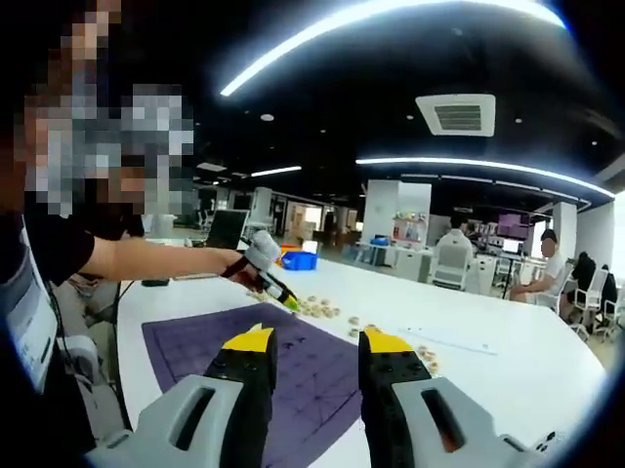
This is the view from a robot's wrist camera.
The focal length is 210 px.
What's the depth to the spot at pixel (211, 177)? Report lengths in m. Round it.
5.0
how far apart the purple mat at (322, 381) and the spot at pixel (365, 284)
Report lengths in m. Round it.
0.6
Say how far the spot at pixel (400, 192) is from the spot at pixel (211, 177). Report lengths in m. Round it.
4.8
